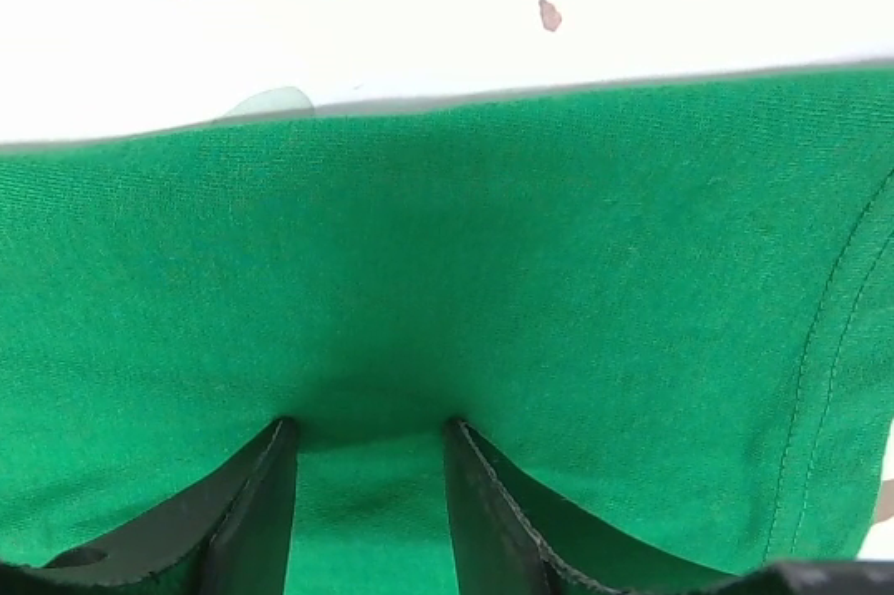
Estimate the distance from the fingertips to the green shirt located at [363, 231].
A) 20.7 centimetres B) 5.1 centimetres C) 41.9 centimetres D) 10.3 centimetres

B

